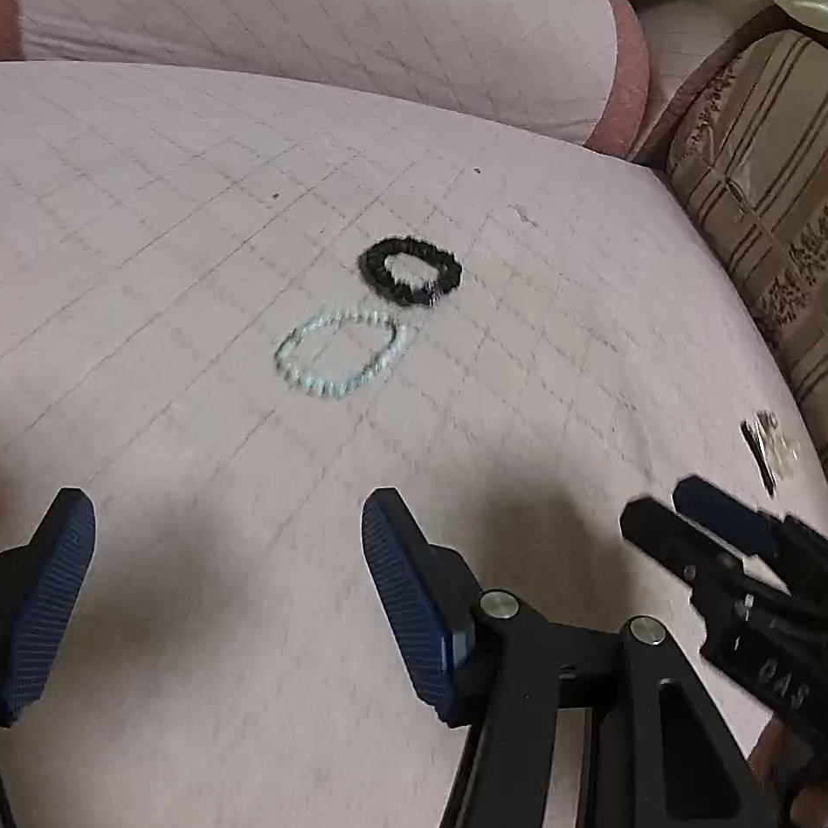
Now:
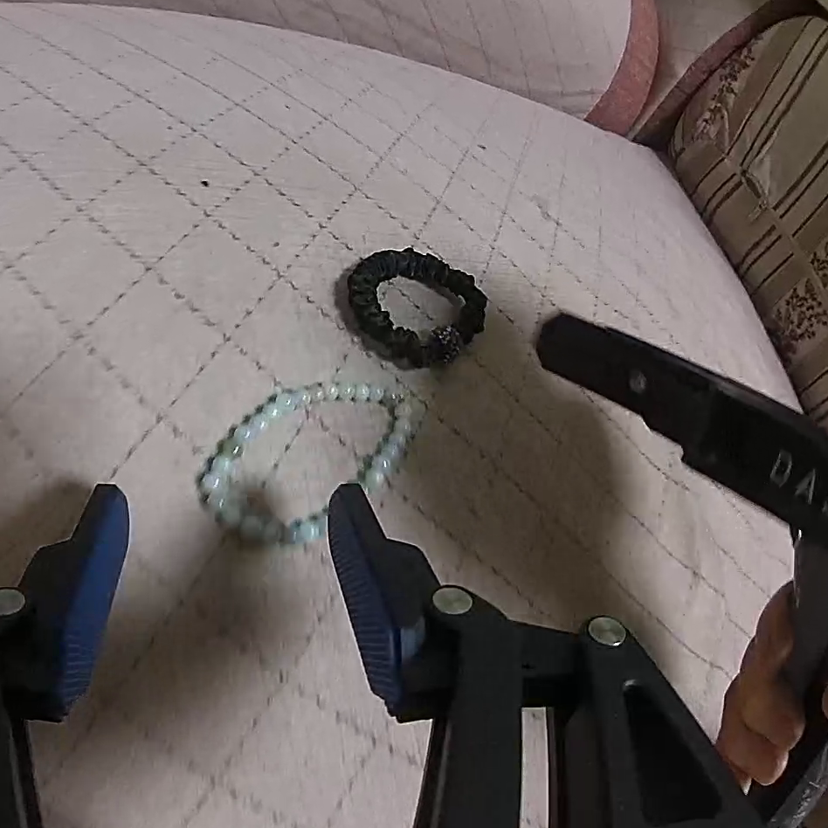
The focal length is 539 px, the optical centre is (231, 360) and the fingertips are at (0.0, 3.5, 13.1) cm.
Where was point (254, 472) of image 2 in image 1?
[307, 354]
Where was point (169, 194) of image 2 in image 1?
[253, 201]
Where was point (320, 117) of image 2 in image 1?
[354, 152]
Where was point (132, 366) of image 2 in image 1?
[235, 294]
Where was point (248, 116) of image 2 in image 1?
[303, 152]
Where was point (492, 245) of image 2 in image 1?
[474, 236]
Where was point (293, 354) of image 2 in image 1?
[332, 292]
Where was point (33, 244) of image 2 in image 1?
[170, 228]
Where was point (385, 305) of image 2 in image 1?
[390, 268]
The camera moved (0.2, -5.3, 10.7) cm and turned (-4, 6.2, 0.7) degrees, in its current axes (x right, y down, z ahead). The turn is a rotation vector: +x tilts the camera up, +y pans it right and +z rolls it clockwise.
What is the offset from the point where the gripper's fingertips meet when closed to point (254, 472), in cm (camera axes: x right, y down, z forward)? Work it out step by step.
Match in image 1: (307, 354)
Lens distortion: small
Corrected for the turn = (307, 354) rotated by (4, -6.2, -0.7) degrees = (248, 316)
Disparity in y = 316 - 472 = -156 px
Pixels from centre = 316 - 360 = -44 px
Depth = (focal length × move down - pixels from centre × move ahead) / disparity = (539 × (-5.3) - (-44) × 10.7) / (-156) = (-2856.7 - (-470.8)) / (-156) = -2385.9 / (-156) = 15.3 cm
Right of the camera = (x - centre x) × depth / focal length = (254 - 231) × 15.3 / 539 = 0.7 cm
Down from the camera = (y - centre y) × depth / focal length = (472 - 360) × 15.3 / 539 = 3.2 cm
Offset = (right, down, depth) - fingertips = (0.7, 3.2, 15.3) - (0.0, 3.5, 13.1) = (0.7, -0.3, 2.2) cm
Would the fingertips close on that exact spot? no
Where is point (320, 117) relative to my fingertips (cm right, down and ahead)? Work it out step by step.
Match in image 1: (354, 152)
Lens distortion: too large to triangulate
Estimated depth ≈ 24.7 cm
Right of the camera ≈ 4.4 cm
Down from the camera ≈ -12.2 cm
Offset = (right, down, depth) - fingertips = (4.4, -12.2, 24.7) - (0.0, 3.5, 13.1) = (4.4, -15.7, 11.6) cm
Would the fingertips close on that exact spot? no
